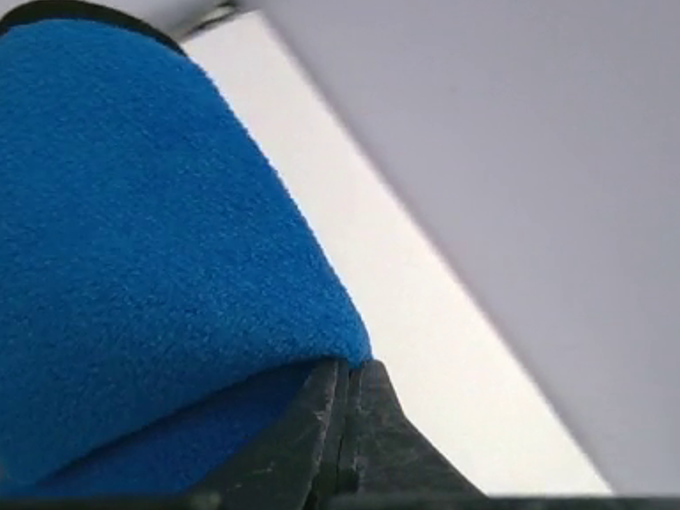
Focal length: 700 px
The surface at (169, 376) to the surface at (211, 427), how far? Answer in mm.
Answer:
13 mm
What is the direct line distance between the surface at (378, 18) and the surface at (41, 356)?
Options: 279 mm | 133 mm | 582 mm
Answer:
582 mm
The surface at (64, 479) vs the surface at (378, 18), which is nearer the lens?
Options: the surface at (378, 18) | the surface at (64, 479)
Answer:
the surface at (64, 479)
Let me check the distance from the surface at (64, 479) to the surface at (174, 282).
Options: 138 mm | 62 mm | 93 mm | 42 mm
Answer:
42 mm
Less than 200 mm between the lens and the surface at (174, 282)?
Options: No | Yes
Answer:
Yes
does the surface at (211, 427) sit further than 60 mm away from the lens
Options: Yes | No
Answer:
Yes
